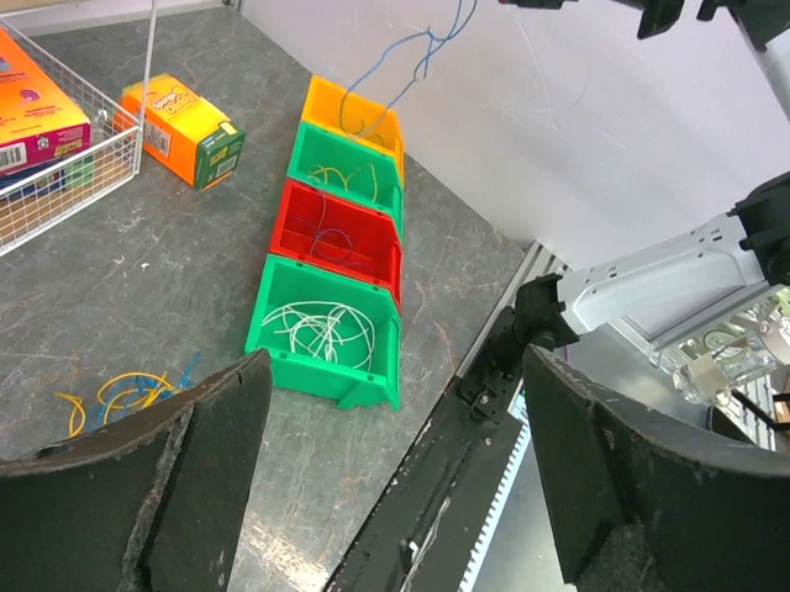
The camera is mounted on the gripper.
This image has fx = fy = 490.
> What is the remaining forward travel for the fingers to reach the orange box seen at column 45, row 128?
A) 179 millimeters
B) 106 millimeters
C) 513 millimeters
D) 303 millimeters
D)
> Which way, and how far, should the hand shift sideways to be centered on the green plastic bin seen at column 289, row 280?
A) 118 millimeters to the right
B) 118 millimeters to the left
B)
> The orange box seen at column 45, row 128 is on the left or the right of the end effector?
A) left
B) right
A)
> How much further along its pointing direction must the tool tip go to reach the level of the green plastic bin seen at column 289, row 280?
A) 380 millimeters
B) 194 millimeters
C) 272 millimeters
C)
